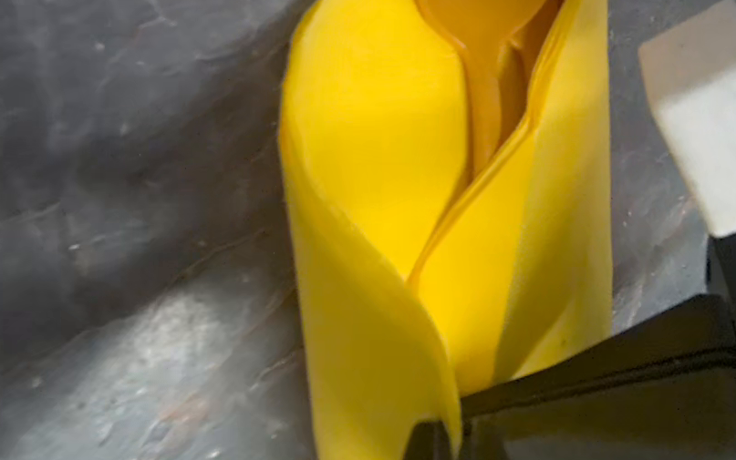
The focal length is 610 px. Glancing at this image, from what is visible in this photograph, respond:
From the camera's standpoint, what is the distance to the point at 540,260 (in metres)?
0.16

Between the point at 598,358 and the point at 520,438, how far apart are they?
0.085 ft

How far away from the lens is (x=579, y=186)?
166 millimetres

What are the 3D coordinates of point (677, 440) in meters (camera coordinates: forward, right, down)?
(0.126, 0.064, 0.039)

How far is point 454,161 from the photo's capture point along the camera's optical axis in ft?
0.50

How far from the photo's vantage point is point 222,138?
0.401ft

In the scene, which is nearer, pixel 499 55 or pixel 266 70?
pixel 266 70

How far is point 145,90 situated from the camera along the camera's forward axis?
112mm

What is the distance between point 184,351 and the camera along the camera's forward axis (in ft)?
0.43

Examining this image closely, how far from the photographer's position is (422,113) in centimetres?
14.5

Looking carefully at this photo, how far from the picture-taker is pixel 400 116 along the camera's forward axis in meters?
0.14

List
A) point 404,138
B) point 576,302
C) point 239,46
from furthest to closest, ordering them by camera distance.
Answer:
point 576,302, point 404,138, point 239,46

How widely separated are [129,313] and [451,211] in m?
0.07

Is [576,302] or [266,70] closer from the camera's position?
[266,70]

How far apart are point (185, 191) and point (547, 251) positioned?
0.09 metres

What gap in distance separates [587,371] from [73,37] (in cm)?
12.8

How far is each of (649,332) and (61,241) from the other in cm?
12.8

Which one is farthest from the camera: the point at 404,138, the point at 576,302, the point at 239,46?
the point at 576,302

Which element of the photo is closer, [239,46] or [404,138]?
[239,46]

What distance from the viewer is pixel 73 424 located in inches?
4.86

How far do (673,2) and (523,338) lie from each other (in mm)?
124

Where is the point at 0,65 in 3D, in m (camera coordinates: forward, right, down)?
(0.100, -0.056, -0.025)

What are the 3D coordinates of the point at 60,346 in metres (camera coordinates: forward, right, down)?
(0.118, -0.051, 0.017)
